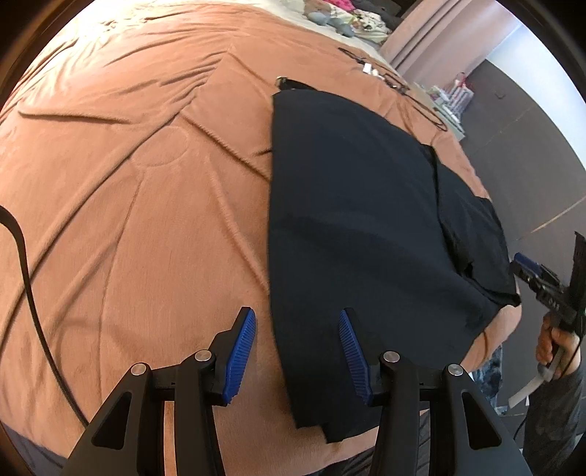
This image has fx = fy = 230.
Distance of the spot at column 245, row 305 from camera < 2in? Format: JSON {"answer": false}
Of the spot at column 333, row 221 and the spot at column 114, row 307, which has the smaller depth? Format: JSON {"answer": "spot at column 114, row 307"}
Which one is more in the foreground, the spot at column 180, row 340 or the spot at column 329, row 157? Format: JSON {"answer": "spot at column 180, row 340"}
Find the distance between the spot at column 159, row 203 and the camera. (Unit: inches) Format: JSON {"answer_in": 4.8}
